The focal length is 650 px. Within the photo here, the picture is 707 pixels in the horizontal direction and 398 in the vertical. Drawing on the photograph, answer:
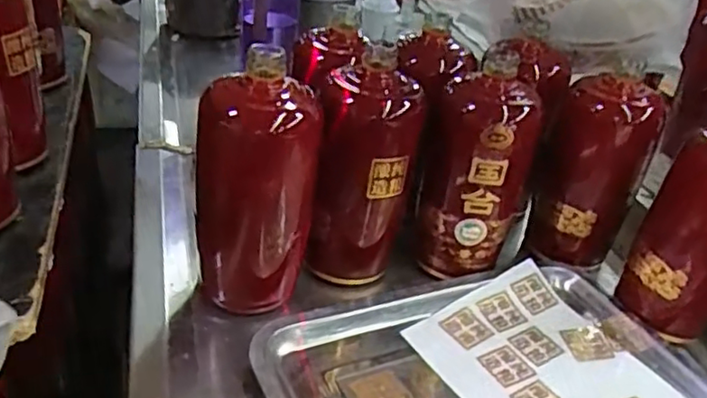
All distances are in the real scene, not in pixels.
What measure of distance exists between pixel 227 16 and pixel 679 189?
664 millimetres

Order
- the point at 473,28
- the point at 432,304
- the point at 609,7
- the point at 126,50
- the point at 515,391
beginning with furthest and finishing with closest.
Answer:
the point at 126,50 > the point at 473,28 > the point at 609,7 > the point at 432,304 > the point at 515,391

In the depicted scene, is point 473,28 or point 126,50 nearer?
point 473,28

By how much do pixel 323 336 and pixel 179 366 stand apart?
0.328 feet

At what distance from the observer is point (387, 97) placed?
455 millimetres

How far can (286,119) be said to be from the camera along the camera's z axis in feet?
1.354

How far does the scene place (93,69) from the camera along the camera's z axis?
6.153ft

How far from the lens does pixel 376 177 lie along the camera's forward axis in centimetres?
46.2

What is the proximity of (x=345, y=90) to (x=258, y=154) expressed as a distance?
0.080 m

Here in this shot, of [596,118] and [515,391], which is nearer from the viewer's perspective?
[515,391]

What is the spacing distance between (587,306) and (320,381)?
24.1cm

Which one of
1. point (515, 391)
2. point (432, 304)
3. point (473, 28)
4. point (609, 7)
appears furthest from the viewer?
point (473, 28)

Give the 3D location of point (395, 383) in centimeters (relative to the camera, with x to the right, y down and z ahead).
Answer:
(2.8, 12.6, 44.2)

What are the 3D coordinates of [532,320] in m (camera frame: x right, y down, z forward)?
(0.142, 0.097, 0.513)

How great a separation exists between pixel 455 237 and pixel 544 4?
0.747ft

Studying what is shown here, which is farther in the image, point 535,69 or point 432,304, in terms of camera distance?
point 535,69

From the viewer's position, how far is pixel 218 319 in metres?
0.475

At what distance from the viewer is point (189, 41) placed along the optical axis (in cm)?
92.5

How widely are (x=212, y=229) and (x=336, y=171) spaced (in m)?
0.102

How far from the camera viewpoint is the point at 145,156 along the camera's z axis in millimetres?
638

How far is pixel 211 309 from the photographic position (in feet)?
1.573

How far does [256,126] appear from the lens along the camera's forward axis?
0.409 metres

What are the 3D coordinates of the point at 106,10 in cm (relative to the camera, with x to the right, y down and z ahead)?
(-65.9, -50.4, 172.6)
